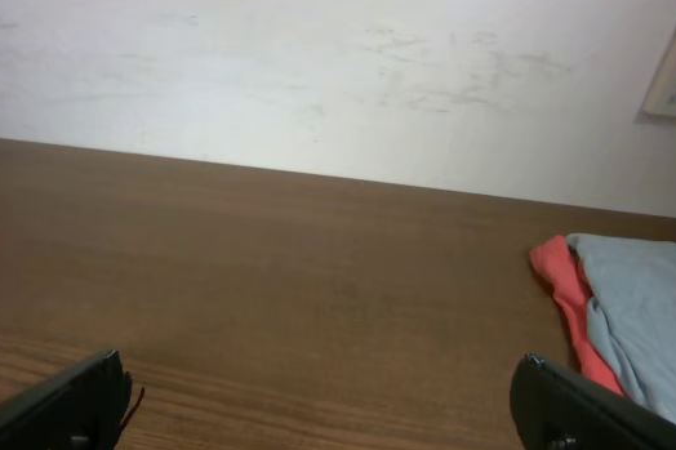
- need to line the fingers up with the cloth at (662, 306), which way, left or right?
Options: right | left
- right
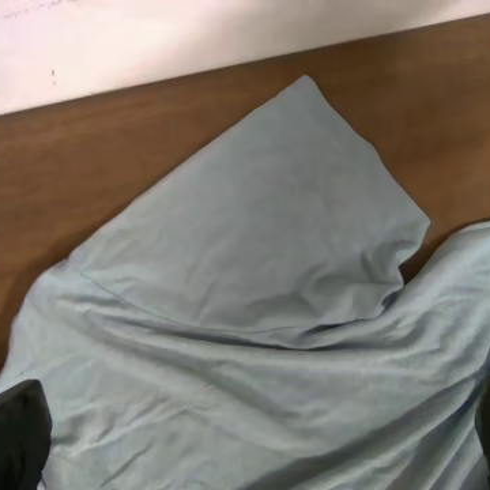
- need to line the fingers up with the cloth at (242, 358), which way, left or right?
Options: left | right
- left
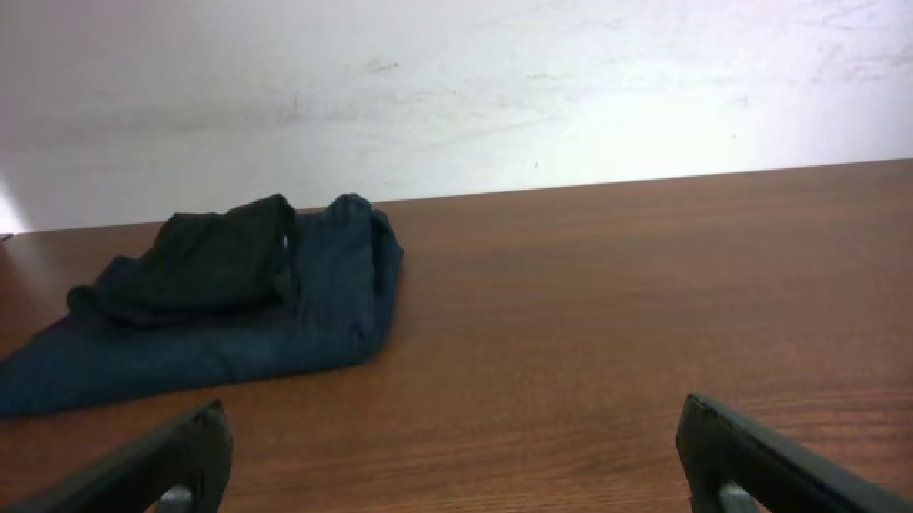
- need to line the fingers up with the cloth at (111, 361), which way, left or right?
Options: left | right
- left
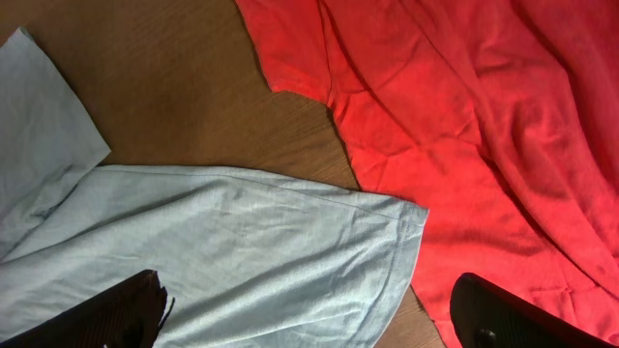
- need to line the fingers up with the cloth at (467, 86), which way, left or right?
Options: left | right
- right
